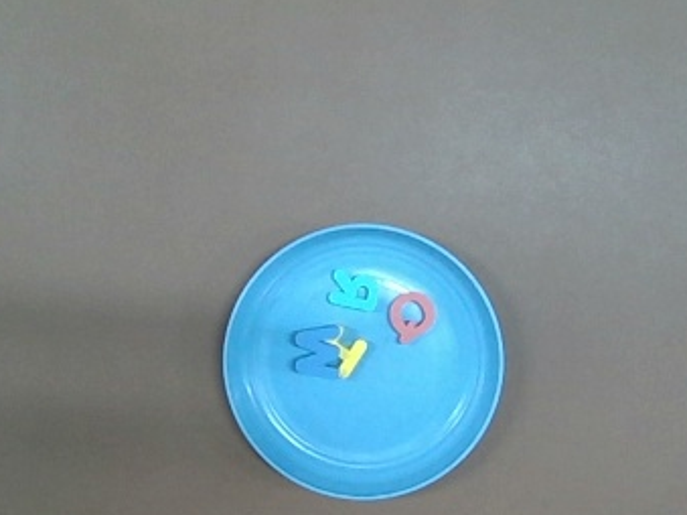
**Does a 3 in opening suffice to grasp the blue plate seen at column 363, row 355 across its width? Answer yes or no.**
No

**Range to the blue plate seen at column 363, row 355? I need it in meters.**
0.569

